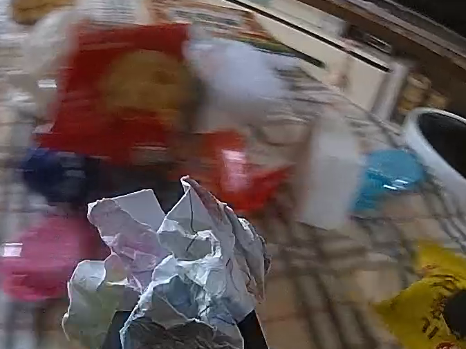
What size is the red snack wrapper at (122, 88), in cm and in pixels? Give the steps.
Actual span ≈ 6.5 cm
Endpoints: (106, 160), (136, 26)
Span in pixels = √((136 - 106)² + (160 - 26)²) = 137 px
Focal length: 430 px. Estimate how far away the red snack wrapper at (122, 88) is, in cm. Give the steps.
Distance from the camera = focal length × actual span / span in pixels = 430 × 6.5 / 137 = 20.4 cm
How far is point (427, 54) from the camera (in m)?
1.210
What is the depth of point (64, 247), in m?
0.199
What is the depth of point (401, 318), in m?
0.172
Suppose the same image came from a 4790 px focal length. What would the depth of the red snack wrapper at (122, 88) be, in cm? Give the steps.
Distance from the camera = focal length × actual span / span in pixels = 4790 × 6.5 / 137 = 227.3 cm
